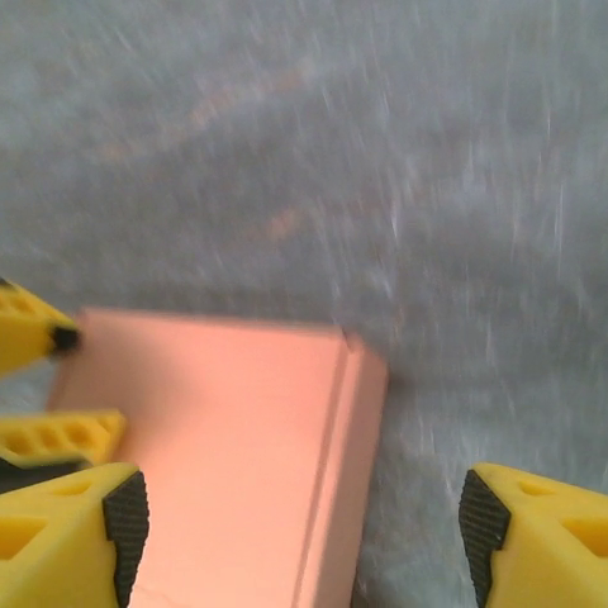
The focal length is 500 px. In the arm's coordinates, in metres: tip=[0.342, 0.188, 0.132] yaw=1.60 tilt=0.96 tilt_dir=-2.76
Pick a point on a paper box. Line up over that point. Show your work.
Paper box: pixel (233, 443)
Spot straight below the gripper: (432, 503)
Gap right in the picture ≈ -0.064 m
Gap up in the picture ≈ 0.021 m
Picture right, in the arm's axes = (cos(yaw), sin(yaw)) = (cos(1.60), sin(1.60)) = (-0.029, 1.000)
Picture up, in the arm's axes = (-sin(yaw), cos(yaw)) = (-1.000, -0.029)
Move = gap right · picture right + gap up · picture up = -0.064 · (-0.029, 1.000) + 0.021 · (-1.000, -0.029) = (-0.019, -0.065) m
Goal = tip + move = (0.342, 0.188) + (-0.019, -0.065) = (0.323, 0.123) m
Distance to move = √((-0.019)² + (-0.065)²) = 0.068 m
Lined up already (within 0.02 m)? 0.068 ≥ 0.02, so no
